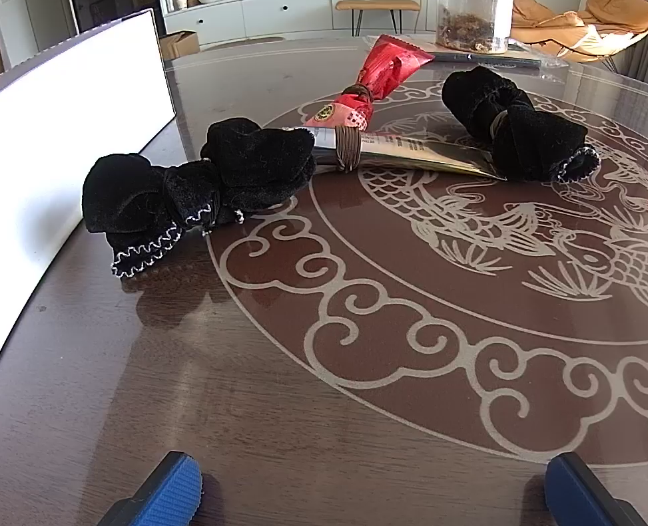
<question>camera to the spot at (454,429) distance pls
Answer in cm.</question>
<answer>Approximately 11.4 cm.</answer>
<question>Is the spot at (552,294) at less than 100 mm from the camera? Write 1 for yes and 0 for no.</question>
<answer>0</answer>
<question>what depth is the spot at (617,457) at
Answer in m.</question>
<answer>It's 0.097 m away.</answer>
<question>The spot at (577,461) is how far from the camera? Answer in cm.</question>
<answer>About 8.5 cm from the camera.</answer>
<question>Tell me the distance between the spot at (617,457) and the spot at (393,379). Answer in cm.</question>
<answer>8.3 cm</answer>
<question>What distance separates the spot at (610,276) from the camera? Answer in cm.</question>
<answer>Roughly 15.5 cm from the viewpoint.</answer>
